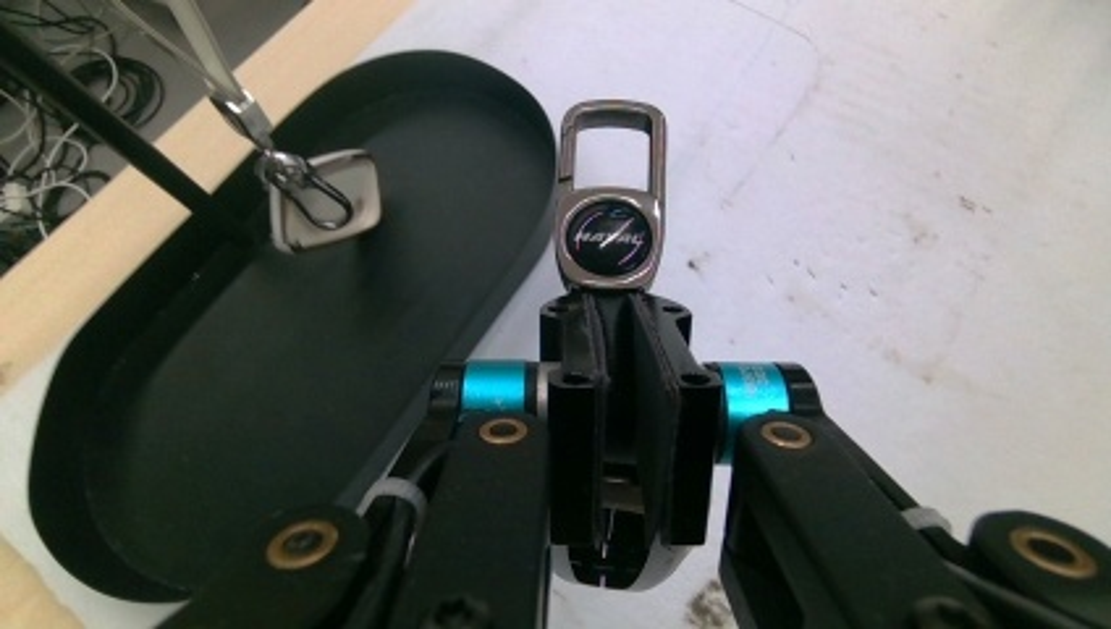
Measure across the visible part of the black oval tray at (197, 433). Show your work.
Real span ≈ 29.7 cm
Edge pixels: (68, 569), (531, 94)
Span in the image = √((531 - 68)² + (569 - 94)²) = 663 px
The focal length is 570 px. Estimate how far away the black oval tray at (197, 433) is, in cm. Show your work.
Distance from the camera = focal length · real span / span in the image = 570 · 29.7 / 663 = 25.5 cm
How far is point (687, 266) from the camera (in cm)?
28.9
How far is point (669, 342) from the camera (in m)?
0.094
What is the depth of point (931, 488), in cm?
24.5
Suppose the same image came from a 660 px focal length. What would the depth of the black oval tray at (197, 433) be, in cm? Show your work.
Distance from the camera = focal length · real span / span in the image = 660 · 29.7 / 663 = 29.6 cm
